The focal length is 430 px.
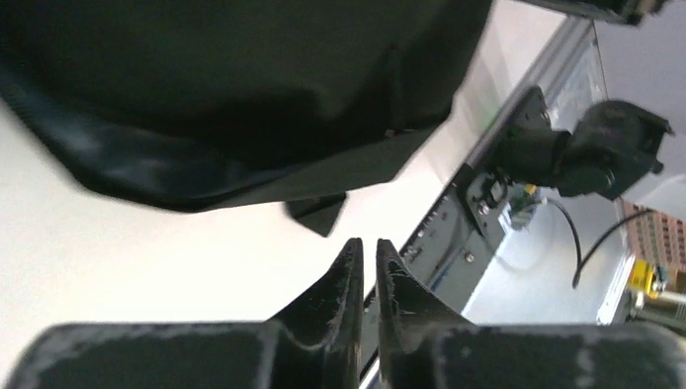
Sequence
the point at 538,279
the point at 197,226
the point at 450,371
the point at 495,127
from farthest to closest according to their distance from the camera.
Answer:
the point at 538,279 → the point at 495,127 → the point at 197,226 → the point at 450,371

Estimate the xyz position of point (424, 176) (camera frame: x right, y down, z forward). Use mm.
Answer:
(78, -17, 400)

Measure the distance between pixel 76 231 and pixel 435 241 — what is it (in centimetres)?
29.8

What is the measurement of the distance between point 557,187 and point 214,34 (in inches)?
14.30

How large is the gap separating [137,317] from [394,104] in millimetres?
196

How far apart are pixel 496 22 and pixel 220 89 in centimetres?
36.0

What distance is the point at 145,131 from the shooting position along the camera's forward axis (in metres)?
0.206

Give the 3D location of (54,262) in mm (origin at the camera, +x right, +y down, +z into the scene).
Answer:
(-144, 34, 221)

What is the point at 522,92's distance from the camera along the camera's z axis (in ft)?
1.633

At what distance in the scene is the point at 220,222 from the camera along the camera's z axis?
274 millimetres

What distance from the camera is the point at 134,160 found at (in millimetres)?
202

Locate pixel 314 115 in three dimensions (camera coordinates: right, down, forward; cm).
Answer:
(-1.5, -4.5, 24.1)

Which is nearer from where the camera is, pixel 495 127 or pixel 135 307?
pixel 135 307

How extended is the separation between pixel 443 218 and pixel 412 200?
0.050 meters

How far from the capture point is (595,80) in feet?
2.101

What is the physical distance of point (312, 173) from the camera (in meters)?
0.237

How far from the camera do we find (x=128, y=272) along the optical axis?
0.243 metres

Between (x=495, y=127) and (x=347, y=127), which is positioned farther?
(x=495, y=127)

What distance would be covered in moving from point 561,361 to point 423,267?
38.6 cm

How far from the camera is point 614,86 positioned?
0.666 meters

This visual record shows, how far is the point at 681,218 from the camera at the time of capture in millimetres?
369

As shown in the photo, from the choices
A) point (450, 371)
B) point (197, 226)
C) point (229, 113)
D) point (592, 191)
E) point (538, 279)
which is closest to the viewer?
point (450, 371)

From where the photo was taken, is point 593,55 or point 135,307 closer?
point 135,307
